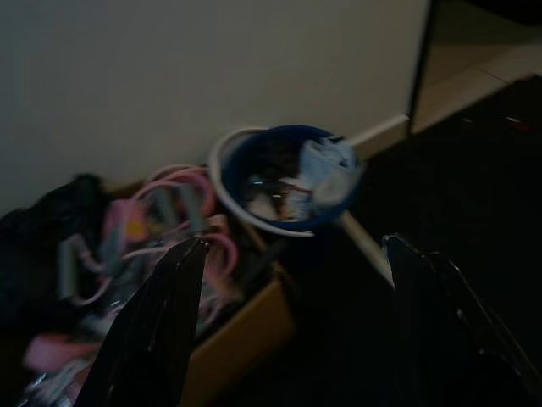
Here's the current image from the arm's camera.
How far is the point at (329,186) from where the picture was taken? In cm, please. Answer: 72.5 cm.
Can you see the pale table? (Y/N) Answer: N.
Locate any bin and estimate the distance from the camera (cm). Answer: (288,178), 79.4 cm
